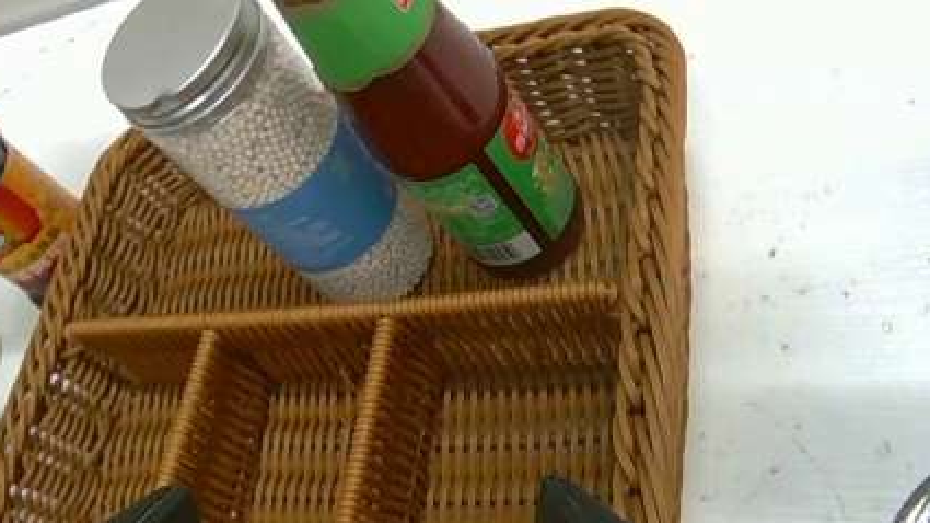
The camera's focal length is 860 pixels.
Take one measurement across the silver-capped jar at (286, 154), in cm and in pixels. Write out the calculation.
Actual size ≈ 15.3 cm
Opposite edges: (136, 5), (415, 283)
Size in the image = √((415 - 136)² + (283 - 5)²) = 394 px
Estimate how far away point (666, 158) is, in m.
0.289
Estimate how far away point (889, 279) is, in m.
0.302
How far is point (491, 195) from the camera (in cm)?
30.4
